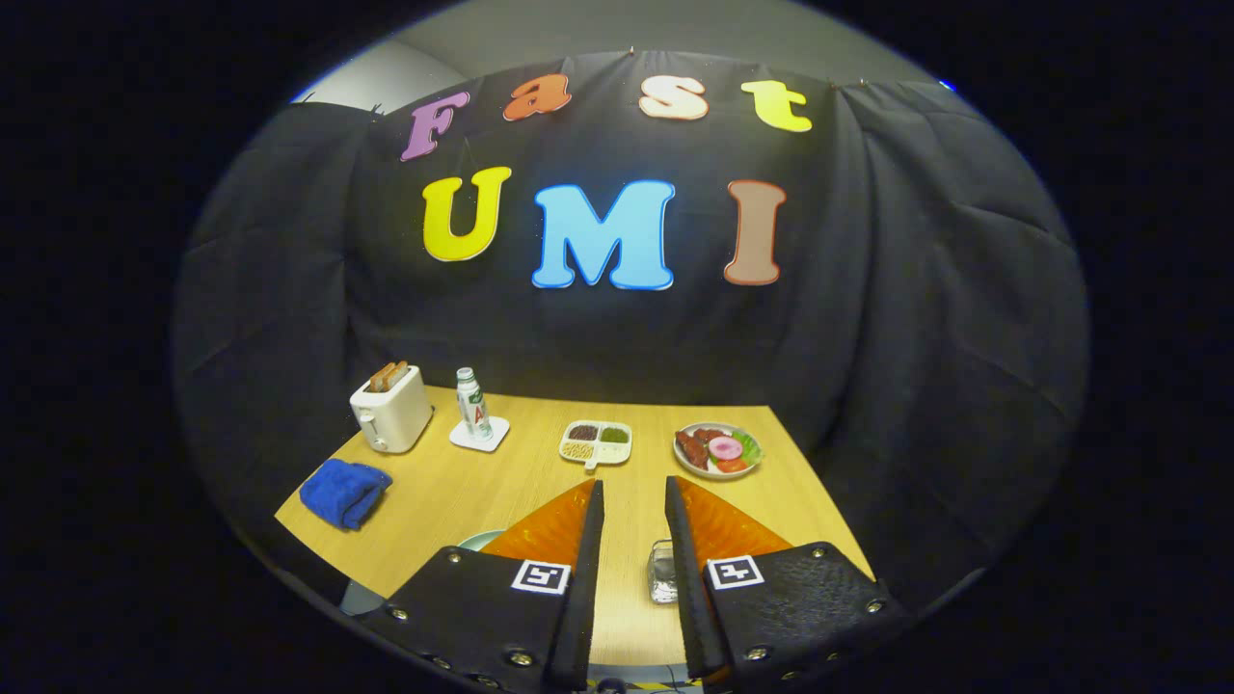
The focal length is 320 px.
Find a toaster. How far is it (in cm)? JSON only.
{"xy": [396, 411], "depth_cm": 54.2}
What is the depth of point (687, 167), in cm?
62.2
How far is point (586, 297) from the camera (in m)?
0.764
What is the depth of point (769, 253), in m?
0.685
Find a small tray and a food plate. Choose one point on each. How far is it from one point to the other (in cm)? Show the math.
Small tray: pixel (593, 451), depth ≈ 63.3 cm
Food plate: pixel (713, 473), depth ≈ 55.5 cm
Offset across the image ≈ 23.9 cm
Depth offset = 63.3 − 55.5 = 7.8 cm
Distance = √(offset across the image² + depth offset²) = √(23.9² + 7.8²) = 25.1 cm
